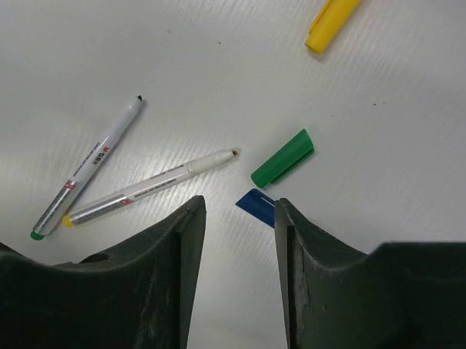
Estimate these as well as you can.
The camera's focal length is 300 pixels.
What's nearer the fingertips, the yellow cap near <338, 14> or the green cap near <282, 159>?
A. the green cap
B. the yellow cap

A

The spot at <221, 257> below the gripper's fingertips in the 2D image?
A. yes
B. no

A

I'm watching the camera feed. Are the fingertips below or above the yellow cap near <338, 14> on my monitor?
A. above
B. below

B

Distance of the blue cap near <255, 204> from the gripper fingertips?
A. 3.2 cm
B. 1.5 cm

A

